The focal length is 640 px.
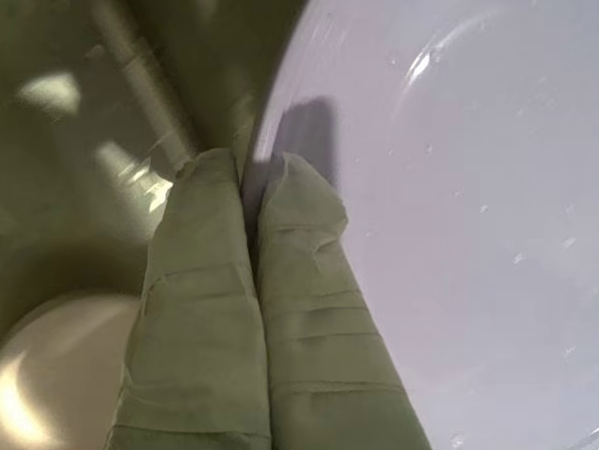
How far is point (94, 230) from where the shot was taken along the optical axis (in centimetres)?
33.2

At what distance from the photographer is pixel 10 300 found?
1.056ft

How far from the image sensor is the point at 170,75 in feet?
1.062

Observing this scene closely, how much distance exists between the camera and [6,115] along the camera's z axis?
0.984 feet

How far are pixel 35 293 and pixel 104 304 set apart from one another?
0.124 feet

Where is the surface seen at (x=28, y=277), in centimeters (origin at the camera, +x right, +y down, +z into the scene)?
(-14.5, 2.9, 32.3)

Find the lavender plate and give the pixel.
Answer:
(535, 183)

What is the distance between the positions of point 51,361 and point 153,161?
125 mm

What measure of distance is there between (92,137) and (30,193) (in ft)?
0.143

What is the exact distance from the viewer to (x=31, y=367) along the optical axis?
333mm

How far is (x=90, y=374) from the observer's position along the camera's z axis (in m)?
0.345

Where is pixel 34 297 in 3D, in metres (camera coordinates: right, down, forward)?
(-0.143, 0.040, 0.327)

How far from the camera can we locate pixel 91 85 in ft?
1.033

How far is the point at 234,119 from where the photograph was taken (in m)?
0.337

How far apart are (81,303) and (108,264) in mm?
26
